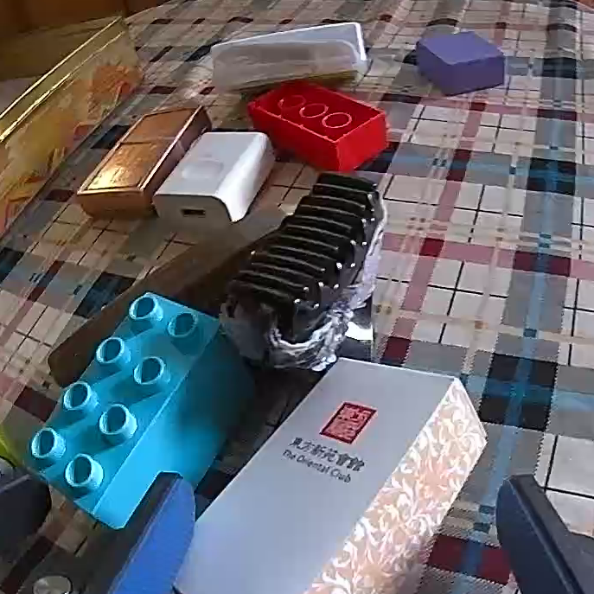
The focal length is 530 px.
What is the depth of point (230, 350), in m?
0.150
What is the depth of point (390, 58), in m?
0.291
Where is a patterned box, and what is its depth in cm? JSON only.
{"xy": [300, 553], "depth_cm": 10.5}
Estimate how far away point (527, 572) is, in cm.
9.1
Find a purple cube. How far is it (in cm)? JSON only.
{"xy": [458, 61], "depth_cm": 24.4}
